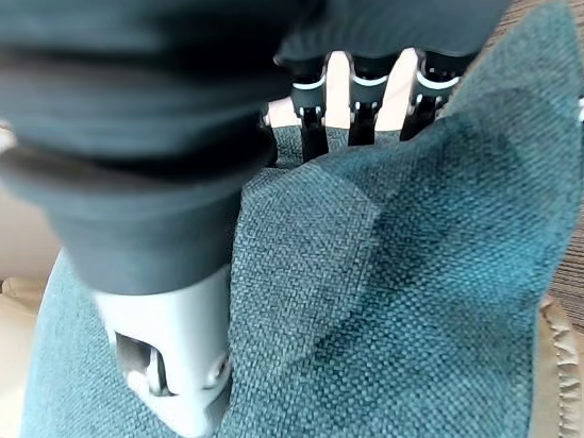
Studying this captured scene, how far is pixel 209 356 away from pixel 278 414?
50 millimetres

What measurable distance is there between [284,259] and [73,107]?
0.307ft

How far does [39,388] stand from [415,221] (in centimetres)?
20.3

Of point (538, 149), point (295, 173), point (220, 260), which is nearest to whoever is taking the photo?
point (220, 260)

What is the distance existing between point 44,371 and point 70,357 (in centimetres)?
3.9

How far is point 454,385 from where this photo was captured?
0.100 m

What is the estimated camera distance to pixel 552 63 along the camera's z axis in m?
0.100

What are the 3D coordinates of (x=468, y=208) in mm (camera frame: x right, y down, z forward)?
(53, -3, 101)

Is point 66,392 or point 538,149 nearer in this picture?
point 538,149

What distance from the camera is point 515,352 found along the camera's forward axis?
0.099m

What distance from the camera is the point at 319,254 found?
0.125m

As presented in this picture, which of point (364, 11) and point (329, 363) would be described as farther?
point (329, 363)

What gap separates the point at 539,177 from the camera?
0.318ft

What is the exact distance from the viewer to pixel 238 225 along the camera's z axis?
0.135 m

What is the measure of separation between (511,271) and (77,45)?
0.116m

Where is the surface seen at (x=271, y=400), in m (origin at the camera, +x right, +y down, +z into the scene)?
(-0.007, 0.063, 0.115)

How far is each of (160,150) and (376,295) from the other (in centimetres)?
8.6

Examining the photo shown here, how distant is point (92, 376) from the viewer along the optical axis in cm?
13.5

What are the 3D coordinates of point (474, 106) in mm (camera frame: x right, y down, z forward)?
(58, -36, 108)

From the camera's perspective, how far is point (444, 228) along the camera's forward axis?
0.340 ft

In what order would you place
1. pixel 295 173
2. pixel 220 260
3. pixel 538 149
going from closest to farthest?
pixel 220 260 < pixel 538 149 < pixel 295 173

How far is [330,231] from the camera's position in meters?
0.125

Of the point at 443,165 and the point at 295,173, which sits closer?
the point at 443,165
